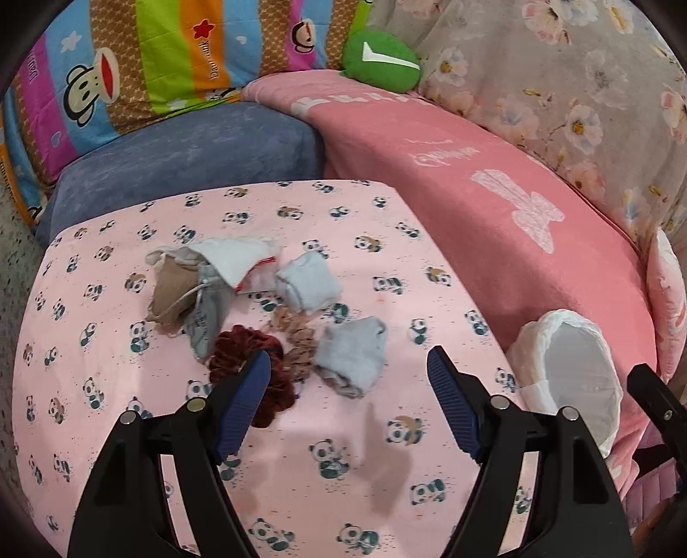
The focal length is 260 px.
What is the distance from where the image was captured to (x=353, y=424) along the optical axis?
0.659 feet

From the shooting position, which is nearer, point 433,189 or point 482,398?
point 482,398

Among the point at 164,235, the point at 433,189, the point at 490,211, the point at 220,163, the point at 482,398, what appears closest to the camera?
the point at 482,398

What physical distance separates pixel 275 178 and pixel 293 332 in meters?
0.500

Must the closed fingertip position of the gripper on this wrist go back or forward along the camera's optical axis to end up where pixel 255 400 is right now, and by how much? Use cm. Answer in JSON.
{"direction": "back", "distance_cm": 3.7}

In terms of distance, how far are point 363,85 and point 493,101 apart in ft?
1.670

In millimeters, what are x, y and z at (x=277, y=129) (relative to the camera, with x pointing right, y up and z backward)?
(-180, 376, -562)

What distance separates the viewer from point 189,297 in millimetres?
196

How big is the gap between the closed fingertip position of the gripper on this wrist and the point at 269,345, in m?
0.089

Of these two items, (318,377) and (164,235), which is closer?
(318,377)

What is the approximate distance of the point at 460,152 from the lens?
53.3 cm

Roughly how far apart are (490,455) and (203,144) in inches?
26.23

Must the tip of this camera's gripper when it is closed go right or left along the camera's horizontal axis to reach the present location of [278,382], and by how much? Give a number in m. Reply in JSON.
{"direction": "left", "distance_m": 0.054}

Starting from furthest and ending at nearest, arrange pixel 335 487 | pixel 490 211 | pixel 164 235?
1. pixel 490 211
2. pixel 164 235
3. pixel 335 487

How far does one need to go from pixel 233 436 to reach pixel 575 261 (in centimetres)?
56.5

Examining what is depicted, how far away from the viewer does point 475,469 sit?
184 millimetres

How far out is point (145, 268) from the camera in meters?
0.250

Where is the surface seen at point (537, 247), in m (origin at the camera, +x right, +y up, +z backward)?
(0.313, 0.058, -0.358)

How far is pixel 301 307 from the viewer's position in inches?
9.29

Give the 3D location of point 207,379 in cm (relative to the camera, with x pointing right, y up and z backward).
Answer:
(-12.5, -8.6, -19.7)

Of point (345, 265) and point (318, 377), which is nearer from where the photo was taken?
point (318, 377)

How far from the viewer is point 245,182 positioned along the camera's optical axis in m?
0.545

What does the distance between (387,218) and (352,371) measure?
0.256m

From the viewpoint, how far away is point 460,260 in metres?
0.452

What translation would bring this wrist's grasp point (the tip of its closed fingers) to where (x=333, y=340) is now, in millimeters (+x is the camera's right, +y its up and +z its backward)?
(-12, -11, -72)

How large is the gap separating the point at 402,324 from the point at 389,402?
87 mm

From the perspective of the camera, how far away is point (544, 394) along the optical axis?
213 millimetres
